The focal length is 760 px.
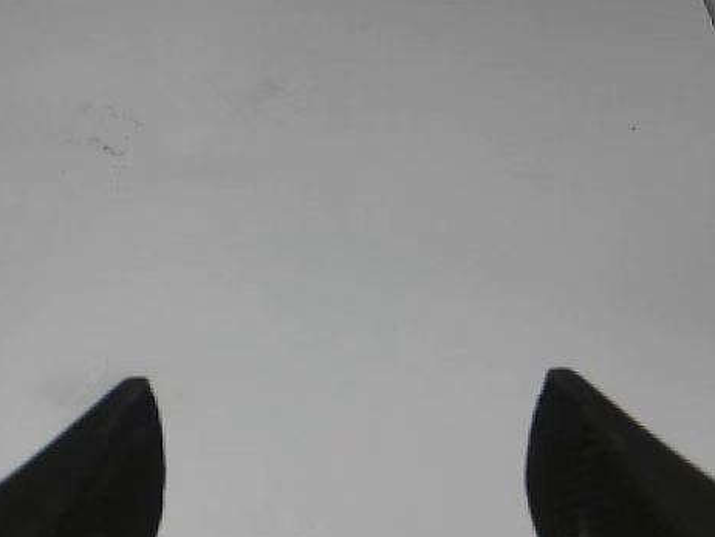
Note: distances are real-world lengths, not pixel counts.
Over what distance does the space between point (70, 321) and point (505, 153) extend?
0.874 feet

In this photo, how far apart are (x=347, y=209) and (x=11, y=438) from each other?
203mm

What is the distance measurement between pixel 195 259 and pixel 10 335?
0.09 m

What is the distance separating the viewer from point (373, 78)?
0.50 m

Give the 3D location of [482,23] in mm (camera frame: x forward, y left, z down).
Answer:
(546, -89, -175)

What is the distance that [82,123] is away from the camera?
0.45m

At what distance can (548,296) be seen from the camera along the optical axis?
40.1 centimetres

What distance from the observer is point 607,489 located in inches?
3.66

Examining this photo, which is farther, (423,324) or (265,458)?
(423,324)

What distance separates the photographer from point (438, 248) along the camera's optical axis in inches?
16.31

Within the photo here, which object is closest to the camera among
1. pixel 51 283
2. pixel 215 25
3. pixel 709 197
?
pixel 51 283

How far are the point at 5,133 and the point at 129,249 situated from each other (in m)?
0.12

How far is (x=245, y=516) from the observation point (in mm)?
315

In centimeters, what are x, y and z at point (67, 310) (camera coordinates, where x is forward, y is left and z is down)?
(36.9, 14.0, 2.0)

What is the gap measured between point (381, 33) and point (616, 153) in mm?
180

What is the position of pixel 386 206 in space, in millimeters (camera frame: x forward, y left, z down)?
(430, -16, -35)

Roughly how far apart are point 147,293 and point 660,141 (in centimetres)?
32.7

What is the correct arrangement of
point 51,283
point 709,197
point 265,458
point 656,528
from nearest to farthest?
point 656,528, point 265,458, point 51,283, point 709,197

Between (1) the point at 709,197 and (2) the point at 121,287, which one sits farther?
(1) the point at 709,197

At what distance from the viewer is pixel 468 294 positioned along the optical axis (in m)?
0.40

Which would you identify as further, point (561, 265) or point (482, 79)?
point (482, 79)

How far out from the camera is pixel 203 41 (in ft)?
1.67

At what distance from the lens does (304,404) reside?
35.0 centimetres
